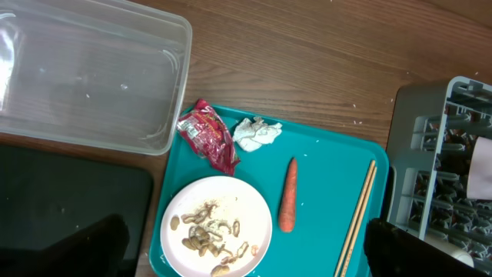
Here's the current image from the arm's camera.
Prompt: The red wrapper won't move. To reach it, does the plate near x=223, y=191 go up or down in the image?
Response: up

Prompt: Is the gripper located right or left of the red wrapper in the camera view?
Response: right

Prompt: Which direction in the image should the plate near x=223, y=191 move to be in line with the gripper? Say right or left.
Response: right

